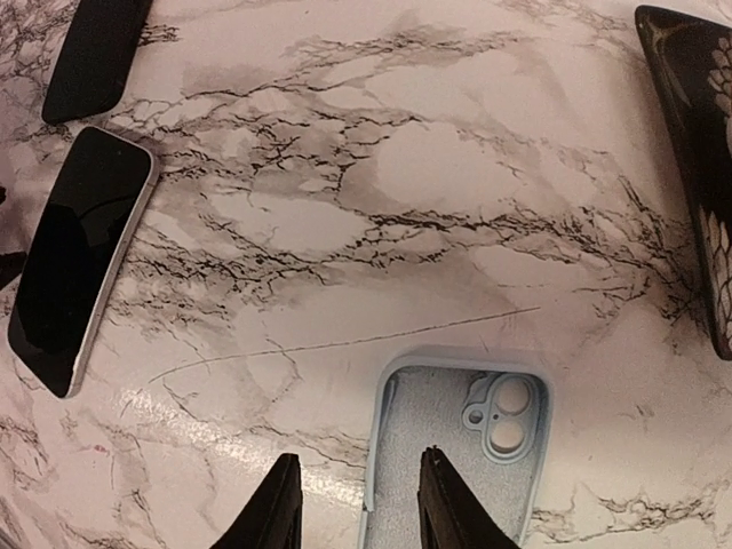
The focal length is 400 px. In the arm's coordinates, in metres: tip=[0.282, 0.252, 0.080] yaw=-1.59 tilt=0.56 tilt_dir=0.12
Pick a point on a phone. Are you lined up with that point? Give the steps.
Phone: pixel (108, 176)
Going straight down, the gripper lands at: (373, 409)
Gap right in the image ~ -0.137 m
Gap up in the image ~ 0.112 m
Image right, in the arm's axes = (cos(yaw), sin(yaw)) = (cos(-1.59), sin(-1.59)) = (-0.019, -1.000)
Image up, in the arm's axes = (-sin(yaw), cos(yaw)) = (1.000, -0.019)
Move = gap right * image right + gap up * image up = -0.137 * (-0.019, -1.000) + 0.112 * (1.000, -0.019) = (0.115, 0.135) m
New position = tip + move = (0.282, 0.252) + (0.115, 0.135) = (0.397, 0.387) m
Length of the move = sqrt(0.115**2 + 0.135**2) = 0.177 m
Lined up (within 0.02 m)? 0.177 >= 0.02, so no
